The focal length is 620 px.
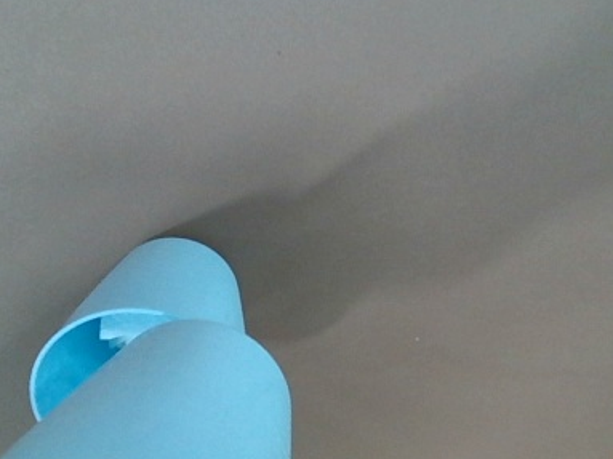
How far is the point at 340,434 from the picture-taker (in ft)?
1.03

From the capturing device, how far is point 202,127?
0.25 meters

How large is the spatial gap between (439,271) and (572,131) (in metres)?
0.08

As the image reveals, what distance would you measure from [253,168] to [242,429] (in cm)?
14.0

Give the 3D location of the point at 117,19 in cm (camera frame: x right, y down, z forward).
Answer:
(-7.0, -7.8, 23.7)

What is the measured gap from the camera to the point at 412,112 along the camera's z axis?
253 millimetres

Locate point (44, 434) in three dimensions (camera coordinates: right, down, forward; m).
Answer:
(-0.053, 0.042, 0.124)

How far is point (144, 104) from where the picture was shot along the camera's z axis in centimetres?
24.9

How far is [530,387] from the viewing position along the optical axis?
0.31 m

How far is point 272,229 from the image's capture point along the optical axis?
27.0 cm

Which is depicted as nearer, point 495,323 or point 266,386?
point 266,386

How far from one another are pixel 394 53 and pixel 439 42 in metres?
0.02

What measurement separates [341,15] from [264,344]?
14.8 cm

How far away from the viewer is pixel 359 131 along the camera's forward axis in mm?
256

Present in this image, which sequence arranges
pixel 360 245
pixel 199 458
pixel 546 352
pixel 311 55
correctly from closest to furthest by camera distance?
pixel 199 458 < pixel 311 55 < pixel 360 245 < pixel 546 352

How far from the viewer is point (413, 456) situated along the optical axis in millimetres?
321

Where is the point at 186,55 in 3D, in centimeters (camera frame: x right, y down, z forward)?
(-4.6, -6.6, 24.2)

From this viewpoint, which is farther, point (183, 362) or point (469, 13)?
point (469, 13)

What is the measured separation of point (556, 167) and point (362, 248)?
0.09 metres

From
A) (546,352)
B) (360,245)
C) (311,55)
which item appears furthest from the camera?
(546,352)

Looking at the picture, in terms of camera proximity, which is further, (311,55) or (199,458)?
(311,55)

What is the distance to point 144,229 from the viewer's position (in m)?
0.27

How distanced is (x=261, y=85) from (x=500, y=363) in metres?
0.18
